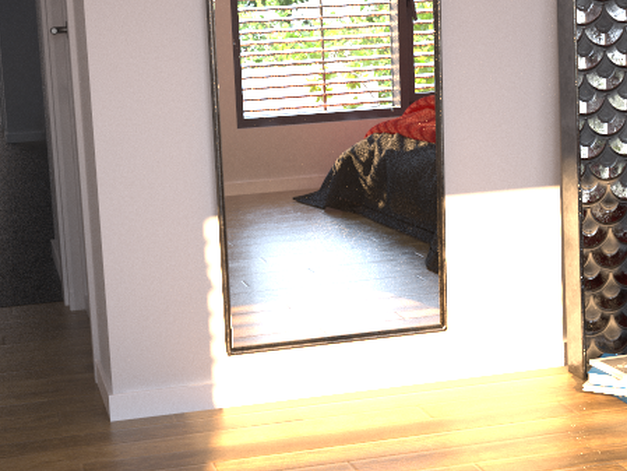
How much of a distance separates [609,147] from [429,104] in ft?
1.82

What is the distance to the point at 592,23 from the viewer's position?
365 cm

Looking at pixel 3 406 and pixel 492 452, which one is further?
pixel 3 406

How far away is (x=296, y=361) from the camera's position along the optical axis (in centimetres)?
369

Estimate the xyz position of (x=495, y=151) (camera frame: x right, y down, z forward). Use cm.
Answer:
(54, -25, 374)

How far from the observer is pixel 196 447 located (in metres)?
3.32

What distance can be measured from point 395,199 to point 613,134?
0.67m

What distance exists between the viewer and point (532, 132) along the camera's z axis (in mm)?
3758

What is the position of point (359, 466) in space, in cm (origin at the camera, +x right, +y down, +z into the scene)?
(12, 59, 316)

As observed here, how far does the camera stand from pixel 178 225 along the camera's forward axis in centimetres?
351

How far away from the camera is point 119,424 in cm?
352

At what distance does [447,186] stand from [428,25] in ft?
1.58

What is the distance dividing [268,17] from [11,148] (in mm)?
7195

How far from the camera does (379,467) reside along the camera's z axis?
3.15 m

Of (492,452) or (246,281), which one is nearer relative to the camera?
(492,452)

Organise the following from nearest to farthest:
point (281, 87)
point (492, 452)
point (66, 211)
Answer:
point (492, 452), point (281, 87), point (66, 211)

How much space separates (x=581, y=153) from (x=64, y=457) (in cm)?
173

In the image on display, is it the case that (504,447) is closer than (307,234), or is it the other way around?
(504,447)

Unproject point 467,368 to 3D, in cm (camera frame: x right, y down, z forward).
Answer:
(47, 41, 383)

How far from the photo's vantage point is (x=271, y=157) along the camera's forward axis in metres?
3.54

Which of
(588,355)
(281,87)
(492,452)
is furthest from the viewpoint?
(588,355)

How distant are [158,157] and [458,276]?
99 centimetres

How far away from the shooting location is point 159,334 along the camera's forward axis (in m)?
3.56
